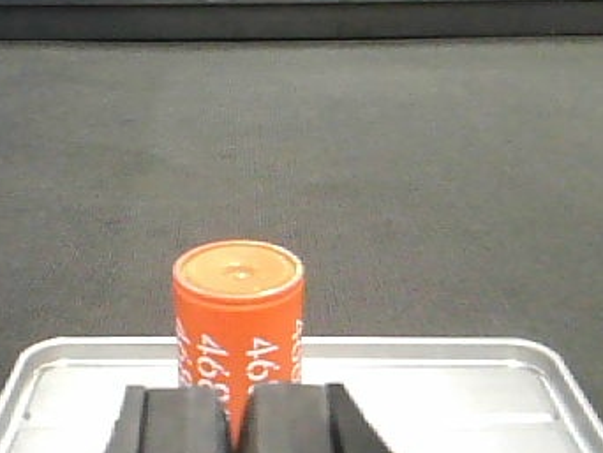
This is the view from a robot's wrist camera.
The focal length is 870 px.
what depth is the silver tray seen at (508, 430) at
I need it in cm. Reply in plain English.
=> The camera is 35.7 cm from the silver tray seen at (508, 430).
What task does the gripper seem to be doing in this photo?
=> Picking up or placing an object
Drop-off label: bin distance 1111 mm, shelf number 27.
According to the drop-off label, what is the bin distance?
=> The bin distance is 1111 mm.
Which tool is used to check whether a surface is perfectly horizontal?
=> A spirit level is used to check whether a surface is horizontal.
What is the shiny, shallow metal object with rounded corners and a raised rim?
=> A silver metal tray
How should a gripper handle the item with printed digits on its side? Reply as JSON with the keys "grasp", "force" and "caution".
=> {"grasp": "close the jaws evenly on opposite sides", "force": "gentle but firm", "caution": "keep it upright and avoid tipping it over"}
